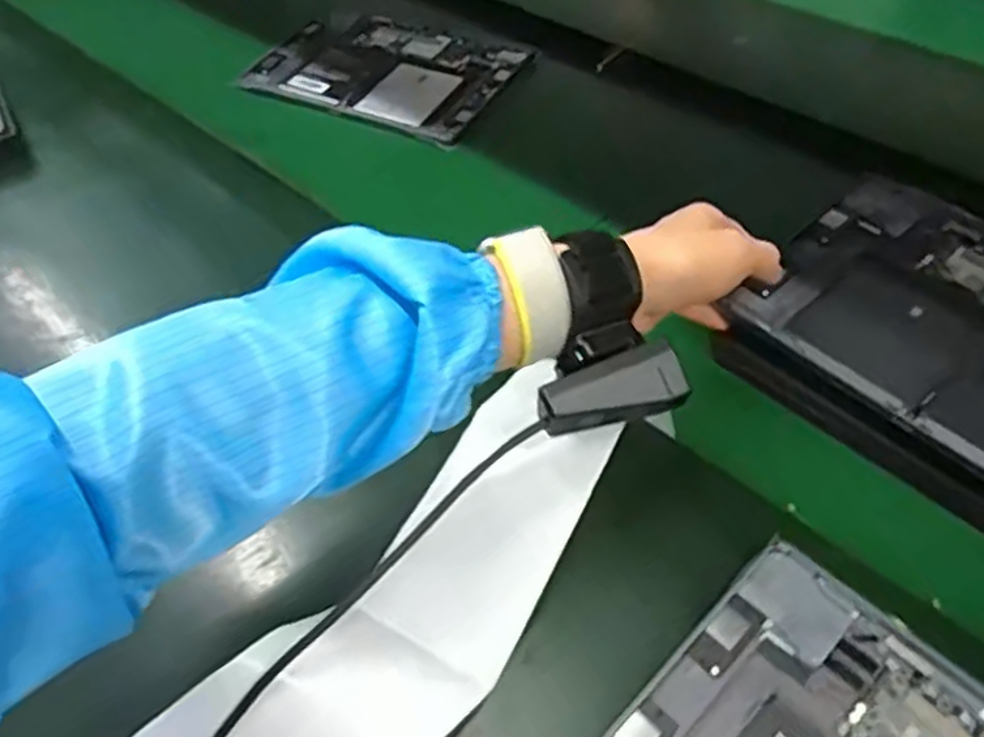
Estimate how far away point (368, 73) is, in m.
0.766
